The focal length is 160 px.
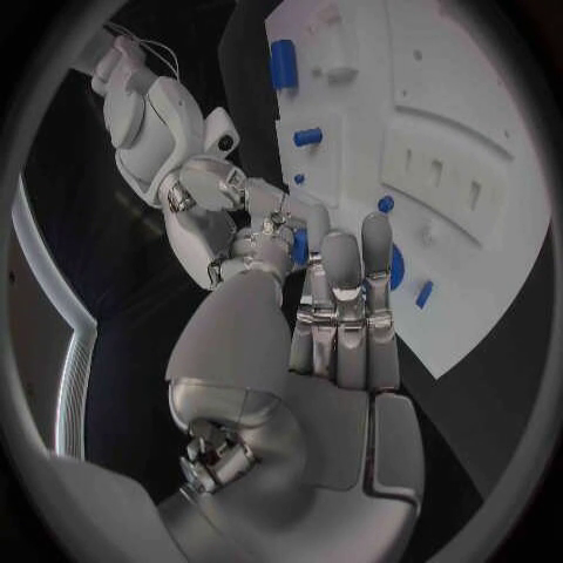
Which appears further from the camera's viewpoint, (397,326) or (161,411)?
(161,411)

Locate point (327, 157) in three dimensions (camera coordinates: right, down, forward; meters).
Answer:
(0.059, -0.133, 0.184)

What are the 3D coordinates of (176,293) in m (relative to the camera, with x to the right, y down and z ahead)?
(-0.696, 0.059, 0.896)

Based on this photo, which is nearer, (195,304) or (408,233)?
(408,233)

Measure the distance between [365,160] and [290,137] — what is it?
14.3 cm

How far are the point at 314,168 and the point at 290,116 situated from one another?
95mm

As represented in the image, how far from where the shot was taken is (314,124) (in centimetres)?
17.3

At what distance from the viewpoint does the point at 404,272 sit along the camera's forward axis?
0.162 m

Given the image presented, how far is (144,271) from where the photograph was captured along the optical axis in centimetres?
102.0

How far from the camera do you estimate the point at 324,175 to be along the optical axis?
20.6cm

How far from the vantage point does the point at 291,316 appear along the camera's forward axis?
675 mm

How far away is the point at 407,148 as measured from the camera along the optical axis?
9.9cm

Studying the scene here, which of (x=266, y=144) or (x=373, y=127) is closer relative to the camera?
(x=373, y=127)

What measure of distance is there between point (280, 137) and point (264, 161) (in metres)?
0.150

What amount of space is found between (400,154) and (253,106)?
361 mm

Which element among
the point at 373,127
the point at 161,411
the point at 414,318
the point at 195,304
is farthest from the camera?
the point at 195,304

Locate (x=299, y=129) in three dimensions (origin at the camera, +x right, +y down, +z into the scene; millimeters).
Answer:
(25, -188, 202)

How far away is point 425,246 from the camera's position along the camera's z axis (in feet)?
0.410

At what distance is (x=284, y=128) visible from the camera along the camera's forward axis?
9.06 inches

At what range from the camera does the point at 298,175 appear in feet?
0.789

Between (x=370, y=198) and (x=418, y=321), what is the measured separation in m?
0.144

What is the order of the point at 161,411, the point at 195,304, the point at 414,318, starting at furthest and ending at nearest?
the point at 195,304
the point at 161,411
the point at 414,318

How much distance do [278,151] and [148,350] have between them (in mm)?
970
